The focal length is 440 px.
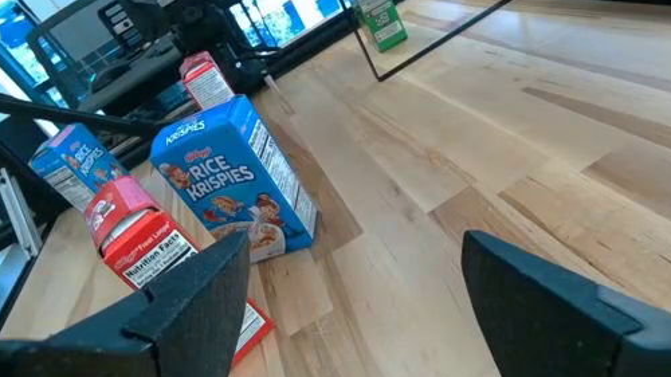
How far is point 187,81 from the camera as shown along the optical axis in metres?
0.45

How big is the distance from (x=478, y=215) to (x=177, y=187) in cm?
21.5

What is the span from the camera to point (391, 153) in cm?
39.5

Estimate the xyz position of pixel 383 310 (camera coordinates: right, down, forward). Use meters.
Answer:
(0.029, 0.075, 0.271)

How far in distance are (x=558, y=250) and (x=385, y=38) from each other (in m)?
0.41

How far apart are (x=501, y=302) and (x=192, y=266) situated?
0.06 m

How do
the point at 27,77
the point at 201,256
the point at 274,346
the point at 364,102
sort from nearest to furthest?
the point at 201,256
the point at 274,346
the point at 364,102
the point at 27,77

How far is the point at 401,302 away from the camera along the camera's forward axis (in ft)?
0.88

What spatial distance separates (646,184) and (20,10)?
3454 millimetres

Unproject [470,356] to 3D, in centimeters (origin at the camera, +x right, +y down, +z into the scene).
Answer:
(6.8, 8.5, 22.5)

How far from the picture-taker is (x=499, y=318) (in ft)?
0.29

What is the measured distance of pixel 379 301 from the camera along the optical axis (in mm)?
277

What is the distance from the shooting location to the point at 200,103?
18.22 inches

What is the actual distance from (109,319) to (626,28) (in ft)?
1.47

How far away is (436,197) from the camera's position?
1.060 feet

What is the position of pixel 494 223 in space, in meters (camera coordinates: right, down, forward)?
(0.101, 0.022, 0.282)

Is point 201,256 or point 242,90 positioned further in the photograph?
point 242,90

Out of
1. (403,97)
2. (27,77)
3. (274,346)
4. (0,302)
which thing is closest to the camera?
(274,346)

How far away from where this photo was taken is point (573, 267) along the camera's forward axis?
0.23 meters

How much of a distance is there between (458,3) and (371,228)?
41.5 centimetres

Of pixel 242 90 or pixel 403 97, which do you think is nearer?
pixel 403 97

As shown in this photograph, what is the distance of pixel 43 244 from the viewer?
25.14 inches

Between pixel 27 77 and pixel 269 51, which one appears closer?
pixel 269 51
